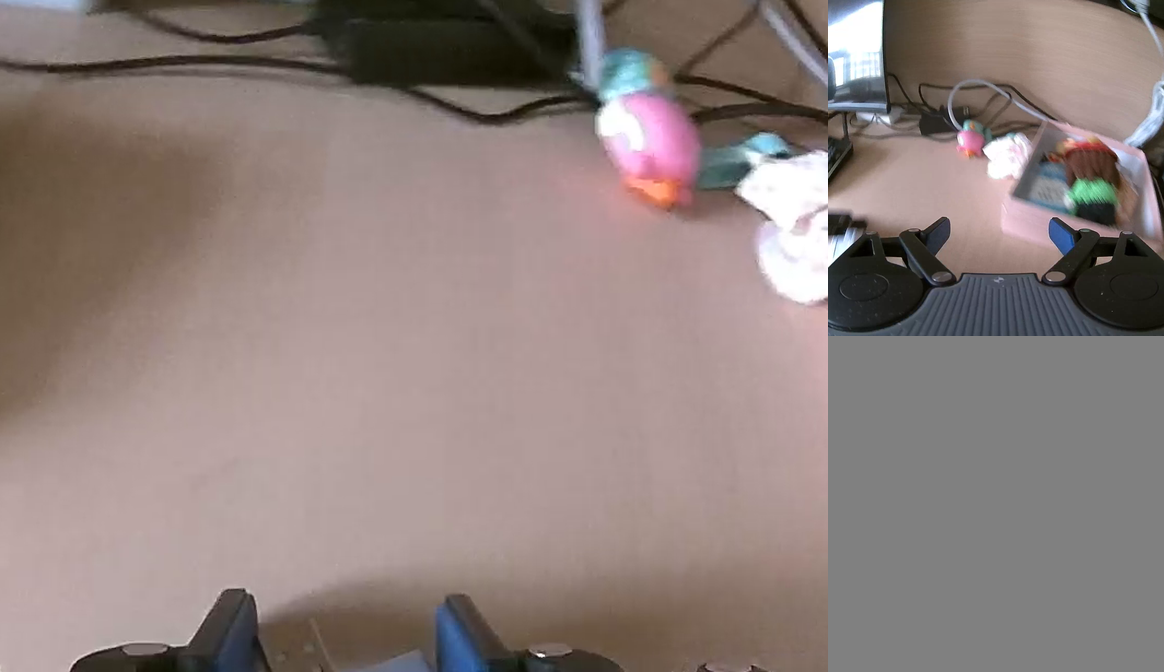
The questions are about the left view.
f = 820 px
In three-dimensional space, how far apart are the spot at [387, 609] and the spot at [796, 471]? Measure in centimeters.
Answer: 15.1 cm
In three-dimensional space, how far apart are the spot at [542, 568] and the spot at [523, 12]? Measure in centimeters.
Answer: 25.1 cm
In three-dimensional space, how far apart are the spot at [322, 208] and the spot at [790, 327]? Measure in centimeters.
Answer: 18.5 cm
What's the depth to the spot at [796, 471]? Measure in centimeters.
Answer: 24.6 cm
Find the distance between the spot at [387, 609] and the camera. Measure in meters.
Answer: 0.175 m
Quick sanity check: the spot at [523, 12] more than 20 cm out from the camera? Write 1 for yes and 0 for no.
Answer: 1
